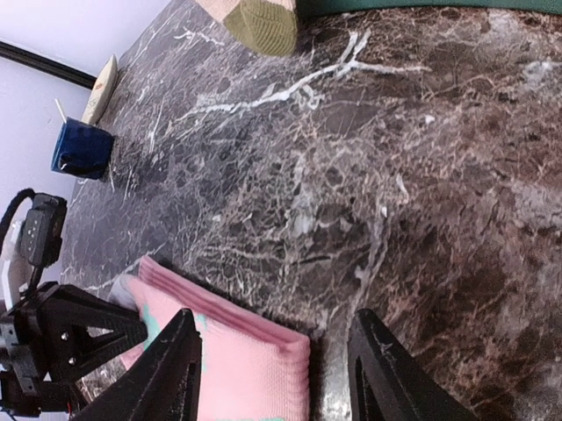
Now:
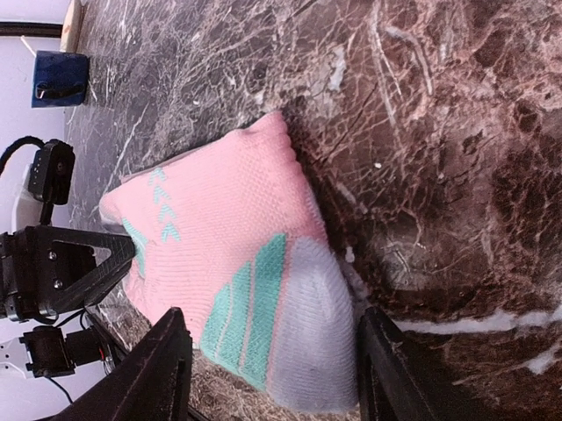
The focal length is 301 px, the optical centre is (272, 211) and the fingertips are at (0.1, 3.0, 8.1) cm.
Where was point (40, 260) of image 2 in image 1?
[52, 341]
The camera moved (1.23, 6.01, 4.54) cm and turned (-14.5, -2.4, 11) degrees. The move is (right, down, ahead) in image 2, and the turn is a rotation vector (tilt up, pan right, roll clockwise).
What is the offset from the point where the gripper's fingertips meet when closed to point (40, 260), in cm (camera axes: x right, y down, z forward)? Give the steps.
Same point in image 1: (52, 341)
Lens distortion: large, but it has little effect on this depth
Corrected for the turn = (52, 341) rotated by (14.5, 2.4, -11) degrees = (107, 289)
Disparity in x = 107 − 40 = 67 px
Pixels from centre = 107 − 272 = -165 px
Depth = (focal length × move right − pixels from centre × move ahead) ÷ disparity = (301 × 1.23 − (-165) × 4.54) ÷ 67 = (370.23 − (-749.1)) ÷ 67 = 1119.33 ÷ 67 = 16.7 cm
Right of the camera ≈ -16.3 cm
Down from the camera ≈ 3.5 cm
Offset = (right, down, depth) − fingertips = (-16.3, 3.5, 16.7) − (0.1, 3.0, 8.1) = (-16.4, 0.5, 8.6) cm
Would the fingertips close on that exact spot? no
